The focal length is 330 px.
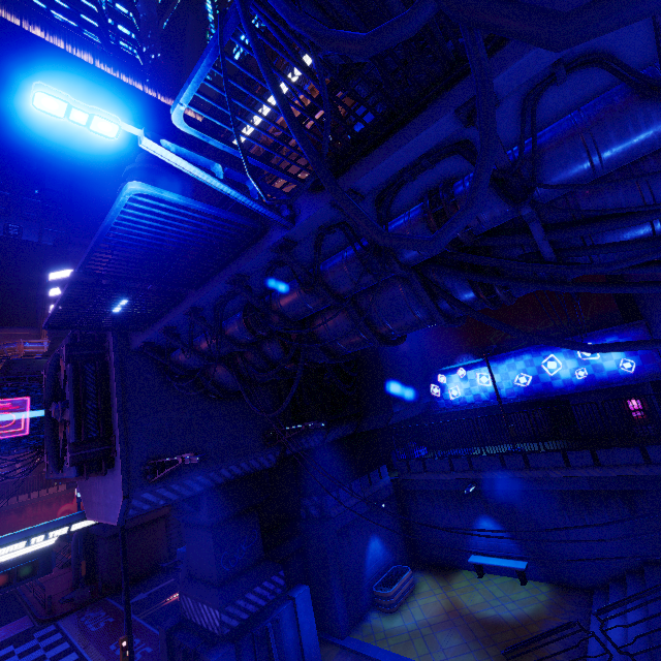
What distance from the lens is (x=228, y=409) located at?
40.3ft

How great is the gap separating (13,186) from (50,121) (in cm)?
1460

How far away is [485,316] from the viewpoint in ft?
17.6

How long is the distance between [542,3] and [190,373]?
35.9 ft

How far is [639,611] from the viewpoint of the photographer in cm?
1036

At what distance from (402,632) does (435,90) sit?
56.7 ft

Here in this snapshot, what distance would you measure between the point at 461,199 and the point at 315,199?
216 cm

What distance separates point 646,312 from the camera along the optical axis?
55.6 ft

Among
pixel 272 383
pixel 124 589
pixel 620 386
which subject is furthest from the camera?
pixel 620 386

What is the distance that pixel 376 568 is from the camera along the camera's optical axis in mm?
15781

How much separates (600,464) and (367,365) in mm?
11733

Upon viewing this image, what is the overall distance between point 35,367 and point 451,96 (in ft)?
93.4

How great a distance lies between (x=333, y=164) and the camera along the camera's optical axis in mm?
4949

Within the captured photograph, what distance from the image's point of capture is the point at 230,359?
383 inches

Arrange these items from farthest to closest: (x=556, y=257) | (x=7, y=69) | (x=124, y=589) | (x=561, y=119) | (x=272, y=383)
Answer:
1. (x=7, y=69)
2. (x=124, y=589)
3. (x=272, y=383)
4. (x=556, y=257)
5. (x=561, y=119)

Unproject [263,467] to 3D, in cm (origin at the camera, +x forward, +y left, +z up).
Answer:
(1332, 268, -552)

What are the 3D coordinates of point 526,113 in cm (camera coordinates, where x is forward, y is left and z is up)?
(416, -247, 274)

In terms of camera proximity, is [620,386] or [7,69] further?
[7,69]

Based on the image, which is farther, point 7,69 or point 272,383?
point 7,69

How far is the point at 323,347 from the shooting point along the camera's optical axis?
813cm

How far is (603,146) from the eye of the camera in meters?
3.79

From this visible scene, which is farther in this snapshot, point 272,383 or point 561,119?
point 272,383

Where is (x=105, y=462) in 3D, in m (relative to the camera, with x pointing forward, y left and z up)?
(9.40, 6.39, -3.74)
